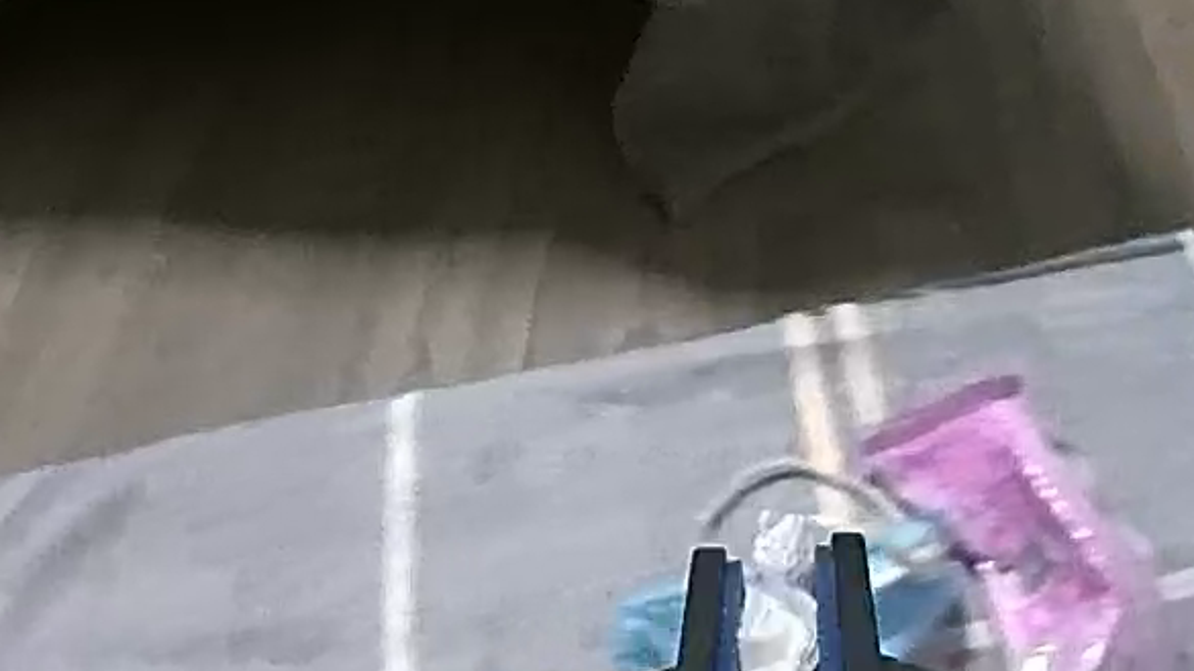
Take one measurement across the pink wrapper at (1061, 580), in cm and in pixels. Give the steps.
True size ≈ 4.2 cm
Edge pixels: (988, 624), (1137, 536)
Apparent size = sqrt((1137 - 988)^2 + (624 - 536)^2) = 173 px
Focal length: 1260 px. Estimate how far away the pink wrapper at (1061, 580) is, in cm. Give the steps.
Distance from the camera = focal length * true size / apparent size = 1260 * 4.2 / 173 = 30.6 cm
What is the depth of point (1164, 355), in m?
0.364
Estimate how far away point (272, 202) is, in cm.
76.1
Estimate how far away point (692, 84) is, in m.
0.742
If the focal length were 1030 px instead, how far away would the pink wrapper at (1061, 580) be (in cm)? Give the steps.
Distance from the camera = focal length * true size / apparent size = 1030 * 4.2 / 173 = 25.0 cm
